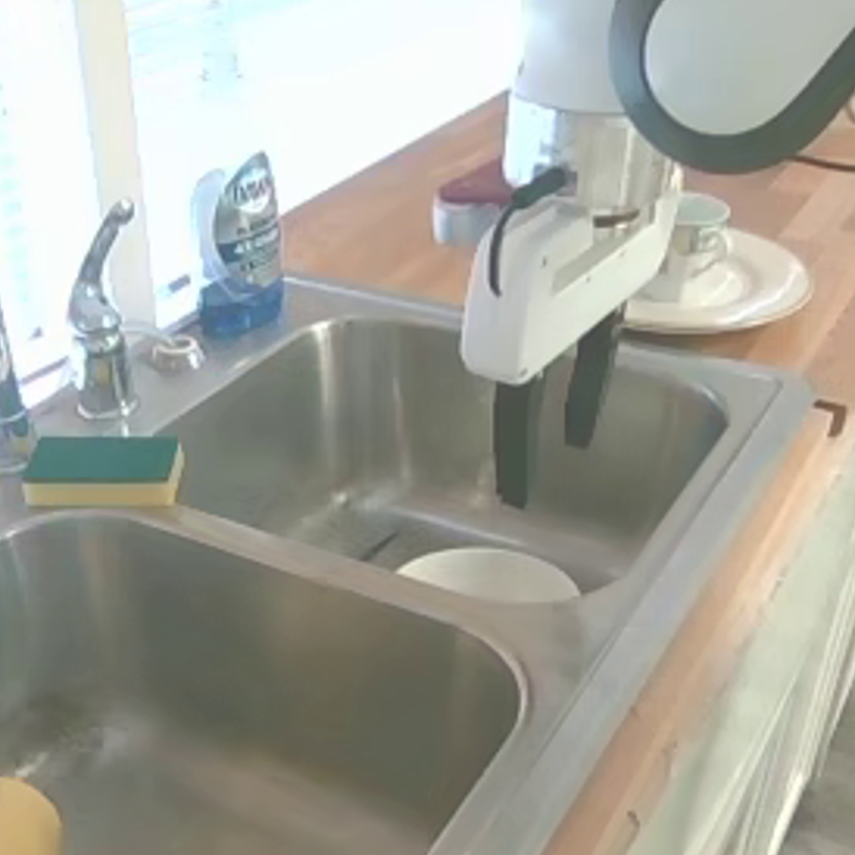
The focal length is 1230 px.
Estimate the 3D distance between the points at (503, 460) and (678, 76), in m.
0.260
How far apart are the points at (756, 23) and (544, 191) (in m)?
0.154
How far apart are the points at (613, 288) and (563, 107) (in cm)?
12.4
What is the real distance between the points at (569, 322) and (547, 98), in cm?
11.5
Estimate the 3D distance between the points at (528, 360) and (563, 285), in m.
0.047
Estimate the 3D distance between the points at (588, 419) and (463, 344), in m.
0.170
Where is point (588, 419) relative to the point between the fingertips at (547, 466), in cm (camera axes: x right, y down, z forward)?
2.8, -3.0, 1.7
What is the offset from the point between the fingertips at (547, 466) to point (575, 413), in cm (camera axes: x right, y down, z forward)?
2.1, -3.4, 2.0
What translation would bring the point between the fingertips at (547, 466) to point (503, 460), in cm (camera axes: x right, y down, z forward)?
-3.3, -0.1, -4.6
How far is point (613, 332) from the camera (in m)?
0.738
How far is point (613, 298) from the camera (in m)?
0.698
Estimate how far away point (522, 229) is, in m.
0.603
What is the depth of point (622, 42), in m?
0.510
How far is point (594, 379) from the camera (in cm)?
75.2
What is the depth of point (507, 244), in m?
0.595
